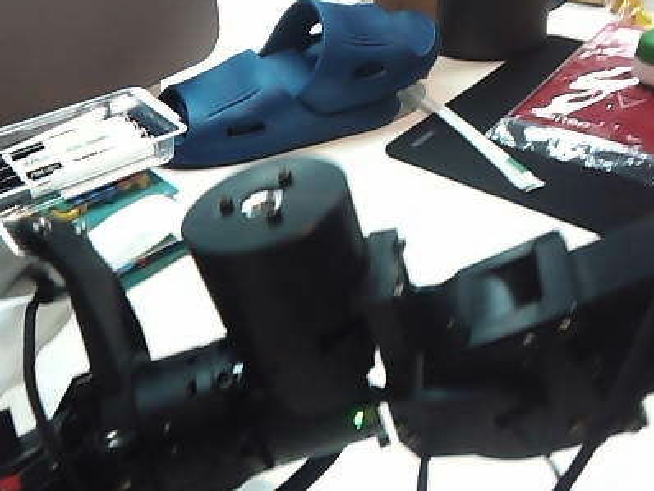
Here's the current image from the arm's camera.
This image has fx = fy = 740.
Prompt: What distance is there between the spot at pixel (105, 87) and the spot at pixel (548, 222)?
(A) 36.1 in
(B) 157.0 in
(C) 75.3 in
(D) 17.3 in
Response: (D)

Prompt: From the camera, how far is the spot at pixel (186, 385)?
(A) 7.9 in
(B) 11.3 in
Response: (B)

Prompt: For the log: distance between the spot at pixel (27, 191) and the spot at pixel (127, 435)?
(A) 29.6 in
(B) 8.2 in
(C) 19.3 in
(D) 12.6 in
Response: (D)

Prompt: Depth of the spot at pixel (298, 209) from the viewer?
(A) 15.5 in
(B) 9.8 in
Response: (B)

Prompt: At what distance from the camera does the spot at pixel (127, 435) appear?
(A) 11.1 in
(B) 20.0 in
(C) 6.2 in
Response: (A)

Prompt: From this vantage point, how far off is the spot at pixel (548, 222)?
(A) 7.5 in
(B) 13.6 in
(C) 24.7 in
(D) 44.7 in
Response: (C)

Prompt: I want the one farther from the camera, the spot at pixel (27, 191) or the spot at pixel (105, 87).
(A) the spot at pixel (105, 87)
(B) the spot at pixel (27, 191)
Response: (A)

Prompt: Could you estimate how far the spot at pixel (250, 289) is from the camera?
(A) 4.9 in
(B) 2.4 in
(C) 9.7 in
Response: (C)

